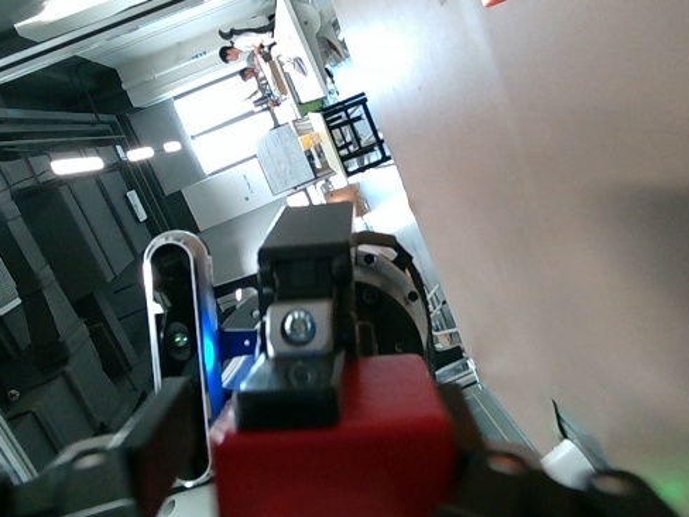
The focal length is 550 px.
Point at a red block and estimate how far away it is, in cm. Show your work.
Location: (369, 478)
Endpoints: (216, 468), (452, 442)
Apparent size = sqrt((452 - 216)**2 + (468 - 442)**2) = 237 px
Physical size ~ 5.0 cm
Distance from the camera = focal length * physical size / apparent size = 550 * 5.0 / 237 = 11.6 cm
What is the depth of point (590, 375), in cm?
65.3
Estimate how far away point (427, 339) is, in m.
0.252
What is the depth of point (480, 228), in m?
0.838
